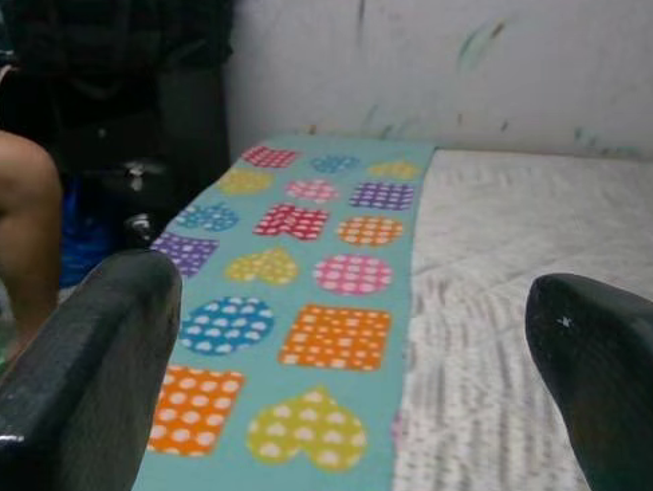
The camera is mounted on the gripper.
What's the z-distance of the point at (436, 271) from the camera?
Approximately 86.6 centimeters.

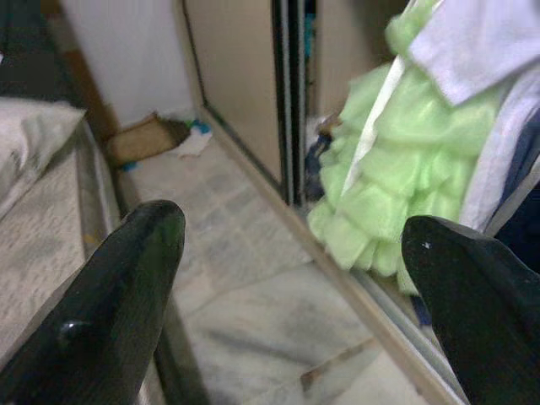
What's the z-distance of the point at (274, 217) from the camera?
Approximately 113.4 centimeters.

